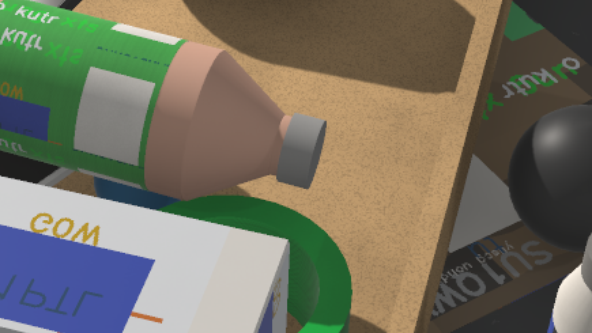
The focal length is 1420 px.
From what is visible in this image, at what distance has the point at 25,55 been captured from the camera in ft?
1.901

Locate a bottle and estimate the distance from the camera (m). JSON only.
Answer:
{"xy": [112, 101], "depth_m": 0.573}

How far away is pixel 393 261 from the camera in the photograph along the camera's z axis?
65.3 cm

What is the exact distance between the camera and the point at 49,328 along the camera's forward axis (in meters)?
0.351

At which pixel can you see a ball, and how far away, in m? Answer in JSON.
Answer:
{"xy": [581, 174], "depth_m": 0.619}

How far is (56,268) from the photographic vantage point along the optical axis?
1.197ft

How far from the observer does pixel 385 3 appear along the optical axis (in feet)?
2.600
